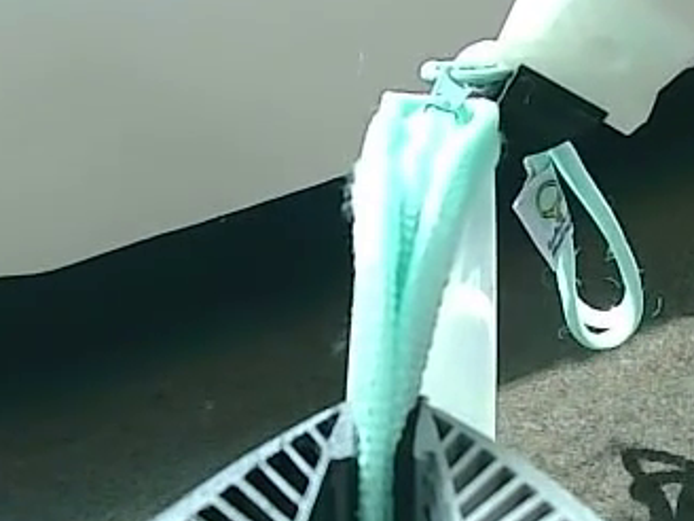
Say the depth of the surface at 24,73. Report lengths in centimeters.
42.4 cm
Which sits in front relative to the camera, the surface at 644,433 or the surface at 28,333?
The surface at 644,433
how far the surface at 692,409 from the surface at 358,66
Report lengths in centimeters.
22.2 cm
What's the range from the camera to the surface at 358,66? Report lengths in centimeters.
46.0 cm
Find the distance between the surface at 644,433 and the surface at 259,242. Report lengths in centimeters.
24.5 cm
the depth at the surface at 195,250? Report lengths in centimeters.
53.2 cm
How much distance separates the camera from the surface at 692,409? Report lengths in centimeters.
35.5 cm
